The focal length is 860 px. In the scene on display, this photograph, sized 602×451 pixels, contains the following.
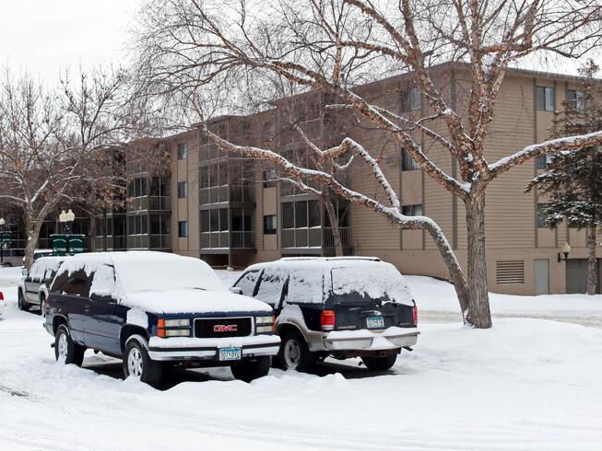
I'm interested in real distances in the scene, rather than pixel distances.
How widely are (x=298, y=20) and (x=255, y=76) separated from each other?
6.80 feet

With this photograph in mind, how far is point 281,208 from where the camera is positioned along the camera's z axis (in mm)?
46787

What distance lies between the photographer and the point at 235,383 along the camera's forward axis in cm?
1113

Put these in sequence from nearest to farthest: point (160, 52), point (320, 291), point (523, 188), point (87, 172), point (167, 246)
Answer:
point (320, 291) < point (160, 52) < point (87, 172) < point (523, 188) < point (167, 246)

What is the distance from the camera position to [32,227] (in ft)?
105

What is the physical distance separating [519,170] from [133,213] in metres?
29.2

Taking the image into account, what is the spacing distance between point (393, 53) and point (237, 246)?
114 ft

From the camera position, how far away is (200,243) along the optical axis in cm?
5340

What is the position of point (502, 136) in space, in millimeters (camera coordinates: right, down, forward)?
(8824, -3919, 38063)

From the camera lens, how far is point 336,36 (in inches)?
603

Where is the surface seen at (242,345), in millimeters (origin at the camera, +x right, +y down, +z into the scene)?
(-754, 1548, 11131)

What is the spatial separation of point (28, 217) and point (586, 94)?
1974 cm

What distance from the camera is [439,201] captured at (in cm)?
3819

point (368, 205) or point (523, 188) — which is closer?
point (368, 205)

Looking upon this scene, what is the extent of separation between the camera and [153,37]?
15.3 m

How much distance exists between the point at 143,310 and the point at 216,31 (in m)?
6.25

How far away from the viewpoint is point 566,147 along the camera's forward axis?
51.7 ft

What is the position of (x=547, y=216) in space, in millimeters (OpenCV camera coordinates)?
(10513, -402, 37502)

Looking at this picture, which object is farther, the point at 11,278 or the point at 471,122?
the point at 11,278

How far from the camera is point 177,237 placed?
5771 cm

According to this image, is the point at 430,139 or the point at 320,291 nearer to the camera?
the point at 320,291

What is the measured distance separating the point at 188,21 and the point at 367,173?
78.5ft

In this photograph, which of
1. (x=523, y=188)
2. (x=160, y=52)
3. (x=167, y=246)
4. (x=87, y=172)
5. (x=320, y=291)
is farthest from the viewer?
(x=167, y=246)
